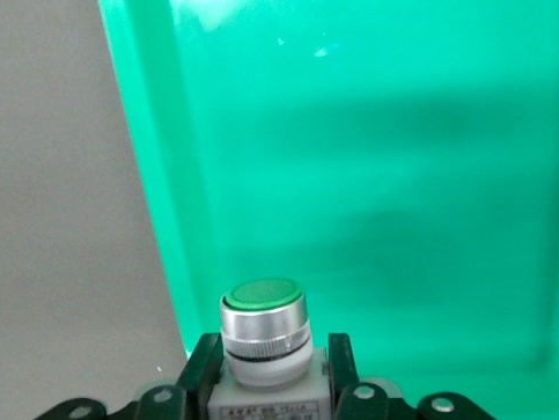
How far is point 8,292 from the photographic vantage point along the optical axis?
1.056 ft

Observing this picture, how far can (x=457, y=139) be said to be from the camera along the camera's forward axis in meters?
0.242

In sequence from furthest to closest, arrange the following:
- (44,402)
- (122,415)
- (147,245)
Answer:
(44,402), (147,245), (122,415)

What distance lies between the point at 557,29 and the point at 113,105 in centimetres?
24.1

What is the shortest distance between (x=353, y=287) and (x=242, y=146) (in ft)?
0.368

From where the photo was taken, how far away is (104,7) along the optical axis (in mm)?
214

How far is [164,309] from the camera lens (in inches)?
12.23

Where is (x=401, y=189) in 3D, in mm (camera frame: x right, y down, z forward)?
(70, -12, 256)

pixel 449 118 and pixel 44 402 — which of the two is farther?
pixel 44 402

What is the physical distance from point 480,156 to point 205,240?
0.166 m

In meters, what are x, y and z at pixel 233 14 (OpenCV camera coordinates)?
(-0.024, -0.102, 0.234)

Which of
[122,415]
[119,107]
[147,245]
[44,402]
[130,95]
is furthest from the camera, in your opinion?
[44,402]

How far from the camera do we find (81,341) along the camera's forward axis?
33.0 cm

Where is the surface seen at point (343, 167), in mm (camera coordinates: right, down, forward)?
(37, -25, 256)

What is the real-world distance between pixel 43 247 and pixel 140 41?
16.1 cm

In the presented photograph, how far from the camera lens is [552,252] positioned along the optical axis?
258 mm

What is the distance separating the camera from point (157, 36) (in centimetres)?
23.2

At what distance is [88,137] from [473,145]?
22.3cm

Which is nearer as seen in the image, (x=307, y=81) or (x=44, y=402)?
(x=307, y=81)

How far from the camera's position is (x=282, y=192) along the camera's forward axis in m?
0.266

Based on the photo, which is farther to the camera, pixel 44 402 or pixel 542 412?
pixel 44 402

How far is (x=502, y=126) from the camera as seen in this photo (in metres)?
0.236

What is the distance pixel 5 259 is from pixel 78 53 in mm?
153
